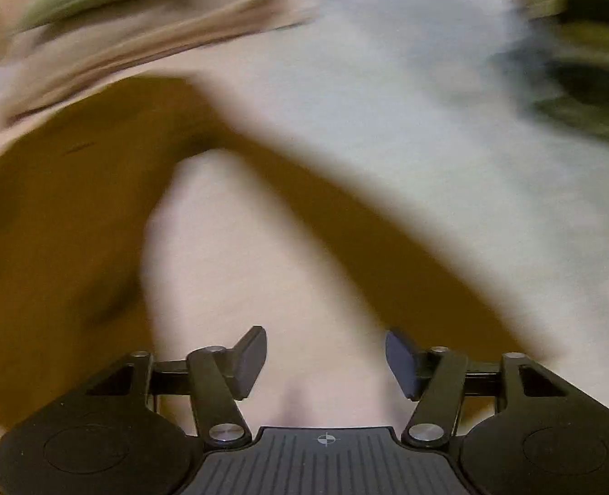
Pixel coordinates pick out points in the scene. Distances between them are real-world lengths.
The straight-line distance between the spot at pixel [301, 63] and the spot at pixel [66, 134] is 397 millimetres.
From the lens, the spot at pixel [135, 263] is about 282 millimetres away.
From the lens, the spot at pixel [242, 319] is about 248 millimetres away.
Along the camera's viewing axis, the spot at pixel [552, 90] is 342 millimetres out.
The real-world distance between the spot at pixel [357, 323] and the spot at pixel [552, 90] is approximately 425 millimetres.
